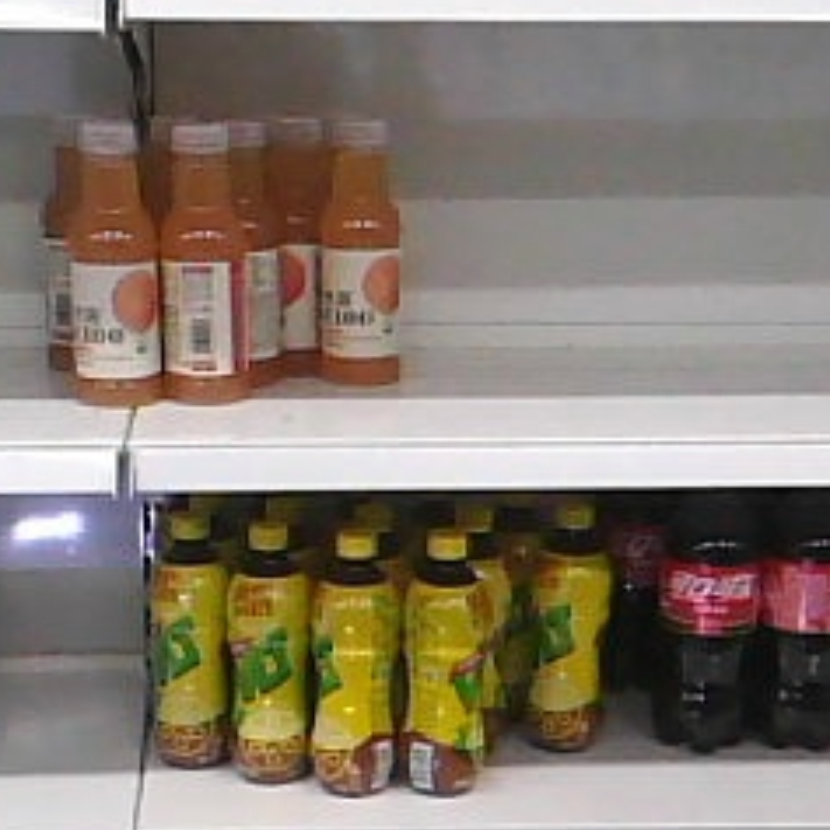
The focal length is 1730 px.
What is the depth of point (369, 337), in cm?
133.5
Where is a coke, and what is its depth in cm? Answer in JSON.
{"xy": [712, 541], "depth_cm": 136.9}
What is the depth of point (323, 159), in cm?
133.9
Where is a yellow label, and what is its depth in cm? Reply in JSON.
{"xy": [190, 590], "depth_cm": 132.7}
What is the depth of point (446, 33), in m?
1.396
